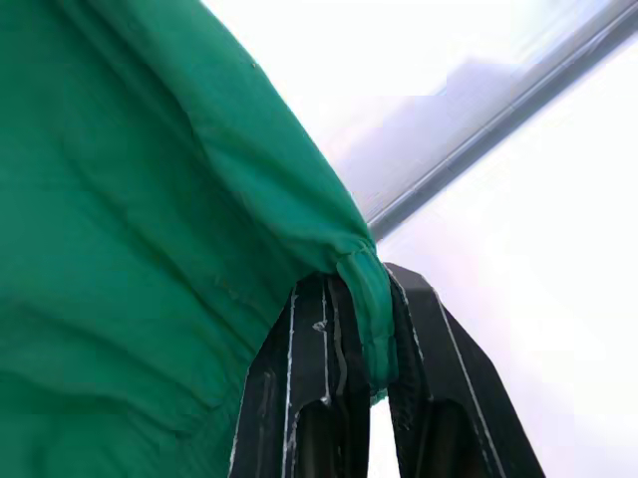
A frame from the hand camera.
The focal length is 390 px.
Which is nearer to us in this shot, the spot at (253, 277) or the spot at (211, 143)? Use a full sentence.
Between the spot at (253, 277) and the spot at (211, 143), the one that comes first in depth is the spot at (211, 143).
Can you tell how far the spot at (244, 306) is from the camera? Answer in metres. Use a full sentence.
From the look of it, the spot at (244, 306) is 0.103 m from the camera.
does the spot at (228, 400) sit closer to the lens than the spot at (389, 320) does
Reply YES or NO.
NO
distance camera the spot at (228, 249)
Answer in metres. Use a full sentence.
The distance between the camera and the spot at (228, 249) comes out to 0.103 m.
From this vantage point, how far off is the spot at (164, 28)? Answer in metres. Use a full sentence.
The spot at (164, 28) has a depth from the camera of 0.077 m.
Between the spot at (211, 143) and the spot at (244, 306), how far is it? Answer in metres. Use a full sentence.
The segment joining the spot at (244, 306) and the spot at (211, 143) has a length of 0.044 m.
